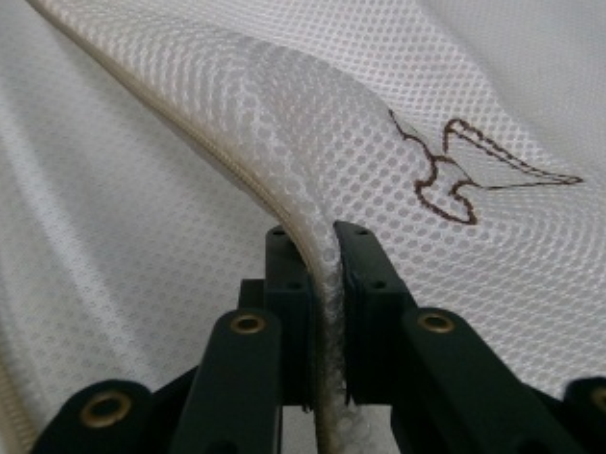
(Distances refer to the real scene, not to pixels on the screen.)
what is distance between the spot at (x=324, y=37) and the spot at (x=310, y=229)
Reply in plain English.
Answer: It's about 152 mm.
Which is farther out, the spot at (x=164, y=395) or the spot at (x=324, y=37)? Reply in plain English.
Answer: The spot at (x=324, y=37) is farther.
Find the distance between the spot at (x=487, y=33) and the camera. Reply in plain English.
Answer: 246 mm from the camera.
